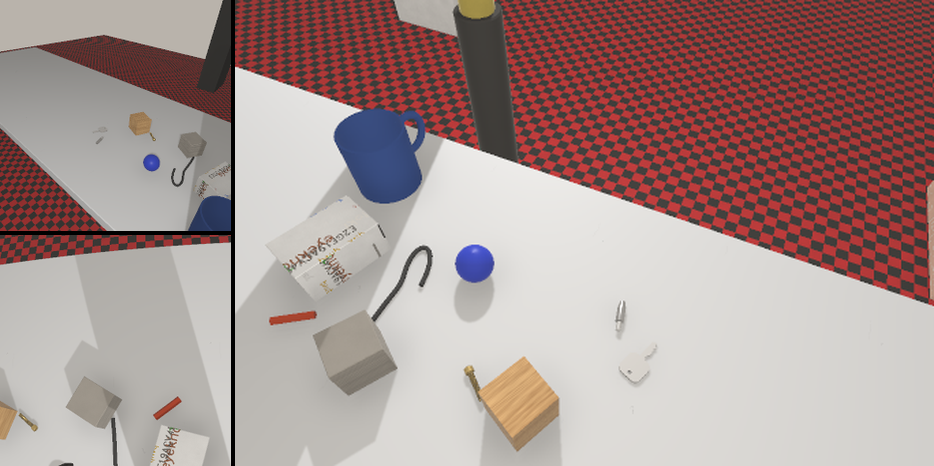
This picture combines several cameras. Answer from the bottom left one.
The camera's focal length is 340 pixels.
For pixel <121, 259> and the cube at <94, 404>, whose distance to the camera is larger?
1: the cube at <94, 404>
2: pixel <121, 259>
2
depth of the bolt at <29, 422>
1: 505 millimeters
2: 1093 millimeters
1
250 millimeters: is pixel <212, 415> farther than that from the camera?
1: Yes
2: No
1
